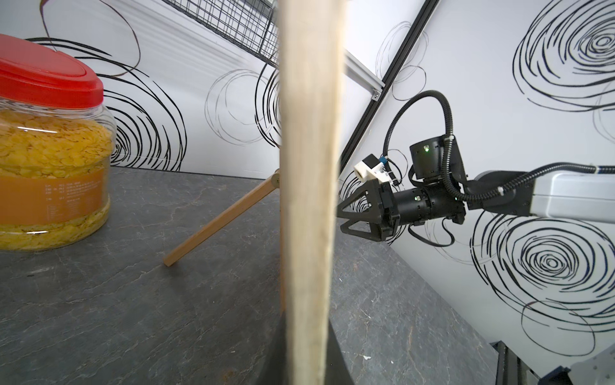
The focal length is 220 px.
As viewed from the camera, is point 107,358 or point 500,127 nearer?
point 107,358

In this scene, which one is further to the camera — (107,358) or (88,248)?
(88,248)

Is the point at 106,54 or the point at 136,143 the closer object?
the point at 106,54

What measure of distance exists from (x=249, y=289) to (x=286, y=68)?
1.232 feet

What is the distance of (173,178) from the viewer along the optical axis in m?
0.500

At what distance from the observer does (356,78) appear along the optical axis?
737 mm

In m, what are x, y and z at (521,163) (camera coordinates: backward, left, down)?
(-0.573, -0.579, -0.081)

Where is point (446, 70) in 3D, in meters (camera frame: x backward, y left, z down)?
(-0.699, -0.461, -0.380)

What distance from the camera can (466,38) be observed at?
0.665 m

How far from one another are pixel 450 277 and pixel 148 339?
777 mm

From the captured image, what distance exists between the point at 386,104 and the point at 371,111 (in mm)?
62

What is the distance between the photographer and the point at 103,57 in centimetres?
38.7

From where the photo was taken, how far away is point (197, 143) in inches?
22.24

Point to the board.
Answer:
(308,200)

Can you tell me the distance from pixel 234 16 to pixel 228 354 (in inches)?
21.98

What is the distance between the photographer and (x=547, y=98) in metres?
0.543

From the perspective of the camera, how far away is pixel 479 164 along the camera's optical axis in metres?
0.637

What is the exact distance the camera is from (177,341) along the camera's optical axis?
26.3 centimetres
